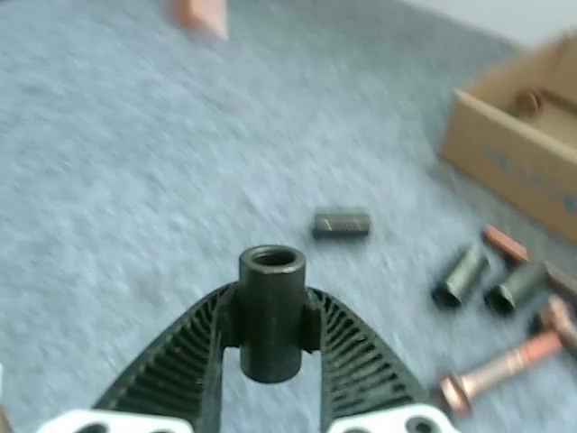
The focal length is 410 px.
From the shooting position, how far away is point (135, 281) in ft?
0.77

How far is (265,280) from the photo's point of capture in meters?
0.10

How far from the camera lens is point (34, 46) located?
1.403 ft

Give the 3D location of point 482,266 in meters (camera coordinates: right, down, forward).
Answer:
(0.104, 0.028, 0.232)

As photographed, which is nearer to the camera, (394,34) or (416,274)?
(416,274)

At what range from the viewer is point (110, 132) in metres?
0.33

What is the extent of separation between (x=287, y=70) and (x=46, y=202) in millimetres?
238

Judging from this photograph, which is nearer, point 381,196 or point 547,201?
point 547,201

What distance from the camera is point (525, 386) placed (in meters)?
0.20

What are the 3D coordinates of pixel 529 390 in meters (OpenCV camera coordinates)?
(0.110, 0.083, 0.195)

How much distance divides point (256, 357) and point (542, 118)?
0.33 metres

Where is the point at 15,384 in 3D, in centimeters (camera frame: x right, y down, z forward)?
(-13.6, 8.1, 19.5)

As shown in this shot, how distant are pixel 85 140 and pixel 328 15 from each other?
310 millimetres

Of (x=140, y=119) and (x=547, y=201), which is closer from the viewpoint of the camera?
(x=547, y=201)

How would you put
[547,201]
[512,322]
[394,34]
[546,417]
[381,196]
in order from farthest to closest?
[394,34] > [381,196] > [547,201] > [512,322] > [546,417]

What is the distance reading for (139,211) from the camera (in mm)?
271

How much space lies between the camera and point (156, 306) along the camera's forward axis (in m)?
0.22

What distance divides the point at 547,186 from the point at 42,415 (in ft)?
0.95

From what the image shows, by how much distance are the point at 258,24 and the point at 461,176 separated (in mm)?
300

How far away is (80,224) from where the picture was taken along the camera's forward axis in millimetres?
264

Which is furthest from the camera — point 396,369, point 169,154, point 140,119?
point 140,119

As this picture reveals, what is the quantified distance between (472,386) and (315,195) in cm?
14.9

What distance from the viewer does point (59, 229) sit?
0.26 m
